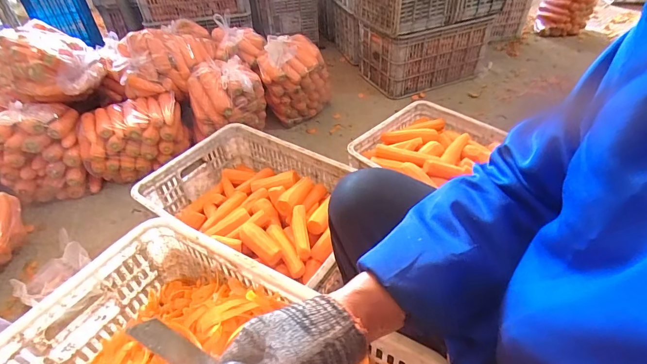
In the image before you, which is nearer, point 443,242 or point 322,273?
point 443,242

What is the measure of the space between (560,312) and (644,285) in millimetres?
56

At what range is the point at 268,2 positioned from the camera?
2.03 m

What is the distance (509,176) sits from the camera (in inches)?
13.64

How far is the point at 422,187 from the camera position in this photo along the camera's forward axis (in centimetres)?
47.9

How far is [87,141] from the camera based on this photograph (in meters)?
1.18

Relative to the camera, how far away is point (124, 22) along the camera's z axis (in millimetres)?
2077

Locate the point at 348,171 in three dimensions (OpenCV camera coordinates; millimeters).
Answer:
(60, -26, 856)

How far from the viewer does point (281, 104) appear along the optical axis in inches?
55.38

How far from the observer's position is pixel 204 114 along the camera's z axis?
1.26 meters

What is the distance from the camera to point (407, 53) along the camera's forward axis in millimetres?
1496

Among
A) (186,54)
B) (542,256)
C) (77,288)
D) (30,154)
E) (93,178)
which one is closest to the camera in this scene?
(542,256)

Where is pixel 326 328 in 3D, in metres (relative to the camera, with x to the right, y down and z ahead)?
(0.002, 0.113, 0.277)

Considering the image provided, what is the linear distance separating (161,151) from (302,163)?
59.7 centimetres

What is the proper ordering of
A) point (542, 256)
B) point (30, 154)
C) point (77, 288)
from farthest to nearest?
point (30, 154), point (77, 288), point (542, 256)

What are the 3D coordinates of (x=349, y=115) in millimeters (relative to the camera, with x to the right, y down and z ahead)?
(112, -289, 1551)

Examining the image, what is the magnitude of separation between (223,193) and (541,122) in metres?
0.81

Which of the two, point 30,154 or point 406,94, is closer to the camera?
point 30,154

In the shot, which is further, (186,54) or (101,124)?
(186,54)

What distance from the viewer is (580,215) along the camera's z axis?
22.2 cm

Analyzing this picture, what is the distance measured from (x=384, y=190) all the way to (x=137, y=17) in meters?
2.17

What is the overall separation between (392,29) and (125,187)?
1.18m

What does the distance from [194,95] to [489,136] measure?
0.98 m
